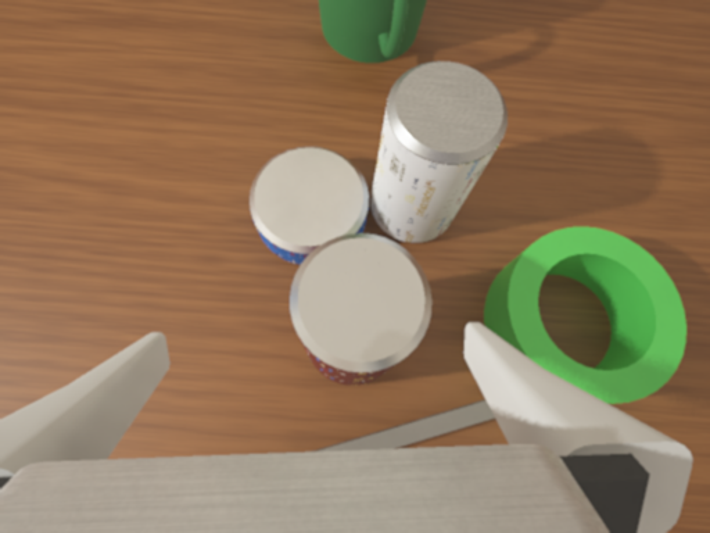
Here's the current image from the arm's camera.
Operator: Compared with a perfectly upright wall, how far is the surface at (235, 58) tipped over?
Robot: around 90 degrees
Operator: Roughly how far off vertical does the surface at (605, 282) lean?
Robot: around 0 degrees
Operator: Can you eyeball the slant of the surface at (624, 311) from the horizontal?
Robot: around 90 degrees
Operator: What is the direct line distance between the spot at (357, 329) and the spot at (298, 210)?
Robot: around 136 mm
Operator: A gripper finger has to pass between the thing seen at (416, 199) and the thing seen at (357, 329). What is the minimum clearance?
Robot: around 50 mm
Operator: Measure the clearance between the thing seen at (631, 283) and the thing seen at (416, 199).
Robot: around 52 mm
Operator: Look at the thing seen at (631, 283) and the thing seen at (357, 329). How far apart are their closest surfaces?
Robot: around 65 mm
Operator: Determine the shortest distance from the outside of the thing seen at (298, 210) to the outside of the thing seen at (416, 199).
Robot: around 4 mm
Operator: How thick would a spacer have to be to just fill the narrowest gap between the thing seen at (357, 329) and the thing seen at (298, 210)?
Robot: around 25 mm
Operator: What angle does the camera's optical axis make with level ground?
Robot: around 72 degrees
